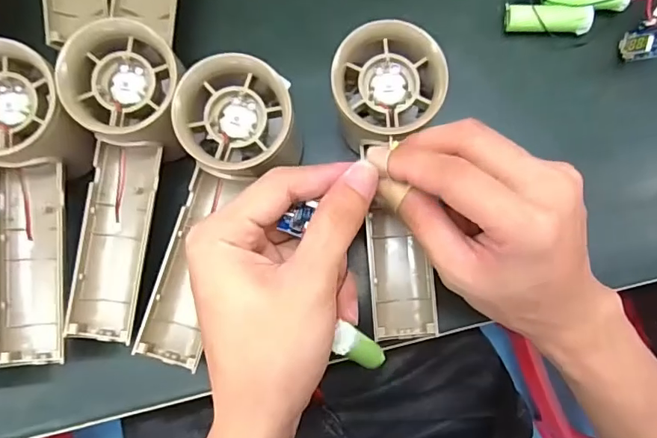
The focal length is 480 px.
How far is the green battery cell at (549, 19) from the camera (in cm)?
28.8
